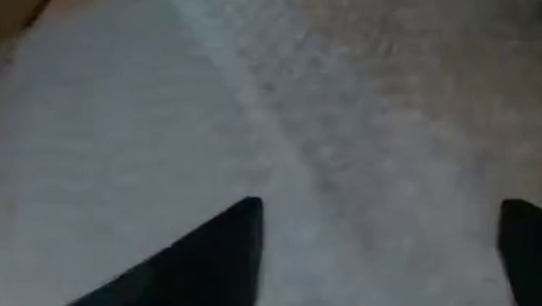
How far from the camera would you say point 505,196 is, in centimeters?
13.2 centimetres.
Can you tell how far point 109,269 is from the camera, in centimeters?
16.1 centimetres.
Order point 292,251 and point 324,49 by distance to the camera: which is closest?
Point 292,251.
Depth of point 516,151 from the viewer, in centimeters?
13.8 centimetres.
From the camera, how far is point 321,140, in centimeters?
16.3 centimetres.
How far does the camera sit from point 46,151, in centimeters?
20.1 centimetres.
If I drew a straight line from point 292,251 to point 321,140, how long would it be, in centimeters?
3.7 centimetres.
